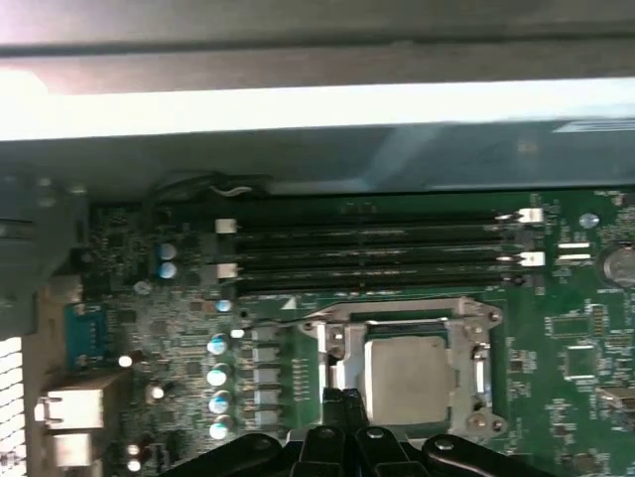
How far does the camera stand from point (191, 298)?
0.196 metres

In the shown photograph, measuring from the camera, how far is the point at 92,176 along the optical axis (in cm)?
13.9

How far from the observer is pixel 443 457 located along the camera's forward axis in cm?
10.0

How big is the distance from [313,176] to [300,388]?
0.105 meters

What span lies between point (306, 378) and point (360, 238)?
2.97 inches

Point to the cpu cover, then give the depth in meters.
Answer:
(407, 318), 0.196 meters

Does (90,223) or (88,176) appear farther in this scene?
(90,223)

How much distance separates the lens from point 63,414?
0.543 feet

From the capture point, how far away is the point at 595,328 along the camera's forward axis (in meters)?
0.200

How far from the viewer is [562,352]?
20.0 cm

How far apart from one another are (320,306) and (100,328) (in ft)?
0.361

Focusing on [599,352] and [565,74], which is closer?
[565,74]

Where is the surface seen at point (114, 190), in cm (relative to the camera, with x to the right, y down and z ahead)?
(-8.6, -2.2, 16.6)

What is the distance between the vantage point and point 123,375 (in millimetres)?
187

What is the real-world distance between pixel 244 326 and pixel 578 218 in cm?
18.0

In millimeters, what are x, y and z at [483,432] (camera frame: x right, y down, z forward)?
(83, 94, 194)

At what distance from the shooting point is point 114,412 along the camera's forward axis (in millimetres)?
178

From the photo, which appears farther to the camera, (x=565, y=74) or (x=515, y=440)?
(x=515, y=440)
